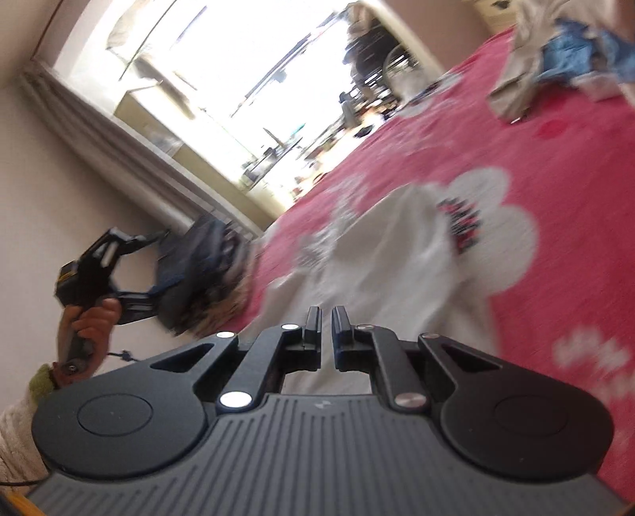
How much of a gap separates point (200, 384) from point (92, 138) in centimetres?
204.1

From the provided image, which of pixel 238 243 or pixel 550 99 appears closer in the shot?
pixel 550 99

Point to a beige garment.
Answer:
(516, 79)

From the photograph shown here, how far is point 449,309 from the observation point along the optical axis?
23.3cm

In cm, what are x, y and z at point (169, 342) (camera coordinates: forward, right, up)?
(141.7, -84.4, -47.6)

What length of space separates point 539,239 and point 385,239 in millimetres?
187

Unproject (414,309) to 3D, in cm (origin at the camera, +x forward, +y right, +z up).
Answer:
(27.0, 8.7, -5.1)

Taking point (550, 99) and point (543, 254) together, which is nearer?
point (543, 254)

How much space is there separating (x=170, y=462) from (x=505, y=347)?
0.745 feet

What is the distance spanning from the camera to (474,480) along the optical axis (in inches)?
1.36

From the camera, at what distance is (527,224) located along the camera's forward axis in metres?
0.238

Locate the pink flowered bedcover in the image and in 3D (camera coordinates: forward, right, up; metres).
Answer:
(556,167), at (0.242, 0.258, 0.098)

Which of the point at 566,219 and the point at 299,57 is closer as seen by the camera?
the point at 566,219

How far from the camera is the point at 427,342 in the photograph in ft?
0.281

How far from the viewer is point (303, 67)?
273.0 cm

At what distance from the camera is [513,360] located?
0.579 feet

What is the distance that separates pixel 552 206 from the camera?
0.224m

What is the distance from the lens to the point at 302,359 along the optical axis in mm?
97

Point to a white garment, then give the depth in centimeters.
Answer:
(381, 254), 35.8 centimeters

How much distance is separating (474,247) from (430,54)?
1517mm
